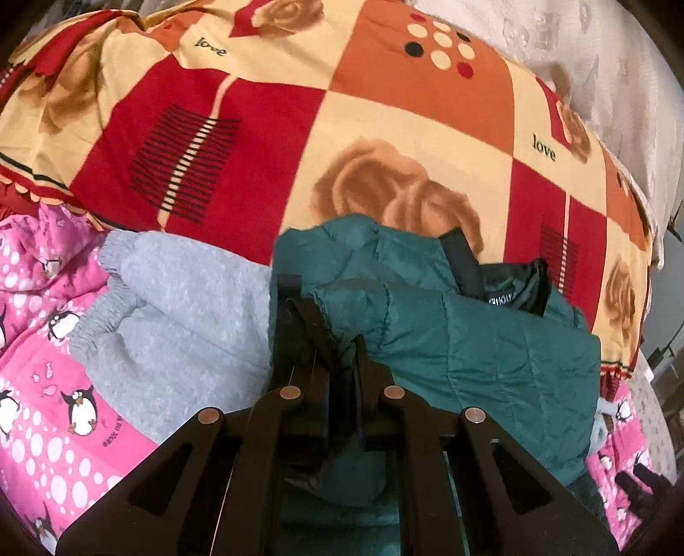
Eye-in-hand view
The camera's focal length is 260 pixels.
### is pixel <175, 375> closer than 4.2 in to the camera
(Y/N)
N.

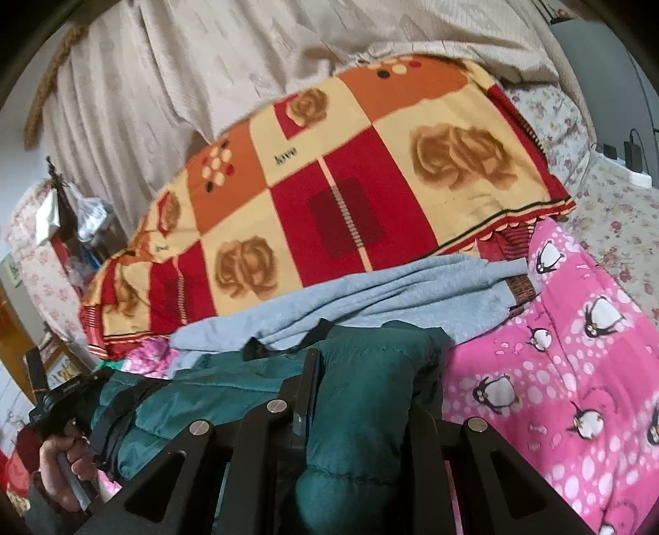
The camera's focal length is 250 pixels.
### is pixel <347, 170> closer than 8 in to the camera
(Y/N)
N.

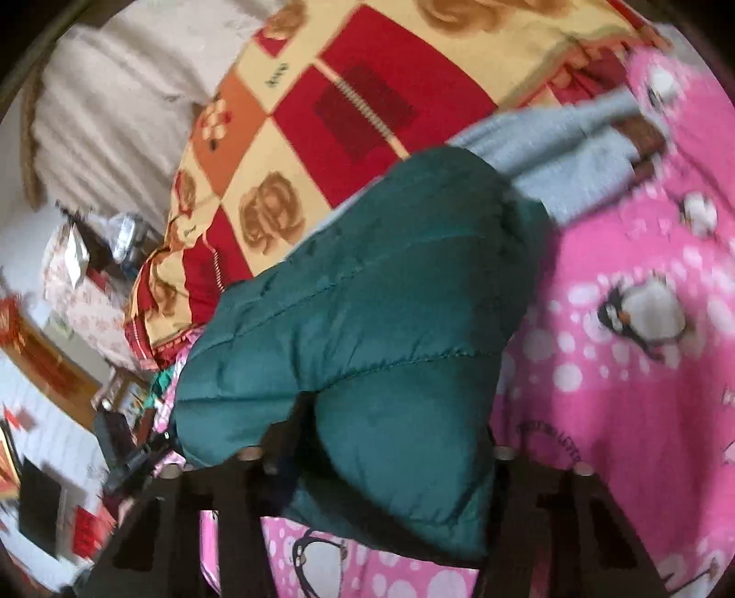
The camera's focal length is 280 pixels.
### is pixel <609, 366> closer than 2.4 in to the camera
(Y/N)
N.

